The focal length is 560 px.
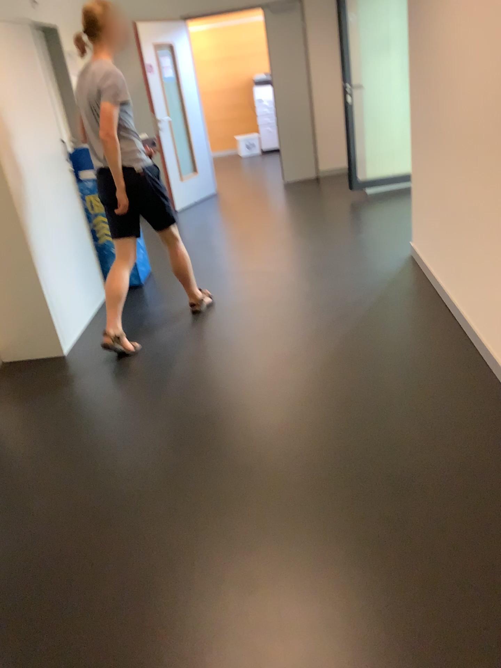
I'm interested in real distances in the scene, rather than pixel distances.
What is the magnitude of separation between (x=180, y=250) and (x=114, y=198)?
52cm

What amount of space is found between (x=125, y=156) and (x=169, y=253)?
65cm

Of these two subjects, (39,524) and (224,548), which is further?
(39,524)

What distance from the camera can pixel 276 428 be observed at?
2.43 m

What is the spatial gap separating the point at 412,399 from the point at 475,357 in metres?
0.47

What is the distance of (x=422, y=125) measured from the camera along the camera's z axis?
334 cm

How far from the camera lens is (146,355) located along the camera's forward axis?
10.7 feet

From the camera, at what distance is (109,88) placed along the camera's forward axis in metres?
2.97

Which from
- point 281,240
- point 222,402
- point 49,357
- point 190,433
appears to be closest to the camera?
point 190,433

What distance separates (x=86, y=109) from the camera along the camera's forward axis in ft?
9.91

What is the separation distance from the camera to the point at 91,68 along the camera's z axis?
9.68 ft

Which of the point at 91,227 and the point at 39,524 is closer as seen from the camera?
the point at 39,524

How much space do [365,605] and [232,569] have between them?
43 cm

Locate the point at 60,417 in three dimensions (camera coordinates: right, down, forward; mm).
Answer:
(-957, 427, 2779)

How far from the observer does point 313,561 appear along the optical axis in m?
1.77

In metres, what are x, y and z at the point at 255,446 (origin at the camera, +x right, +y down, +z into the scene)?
(0.02, 0.48, 2.34)

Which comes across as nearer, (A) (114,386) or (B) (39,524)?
(B) (39,524)

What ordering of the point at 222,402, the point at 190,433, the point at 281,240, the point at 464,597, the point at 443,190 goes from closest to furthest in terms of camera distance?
1. the point at 464,597
2. the point at 190,433
3. the point at 222,402
4. the point at 443,190
5. the point at 281,240

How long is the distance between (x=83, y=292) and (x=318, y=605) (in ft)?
9.24

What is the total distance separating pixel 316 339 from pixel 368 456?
104cm

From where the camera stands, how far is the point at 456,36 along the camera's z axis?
2.51m

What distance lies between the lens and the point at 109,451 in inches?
96.9

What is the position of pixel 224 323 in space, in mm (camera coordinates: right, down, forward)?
(-170, -53, 3484)
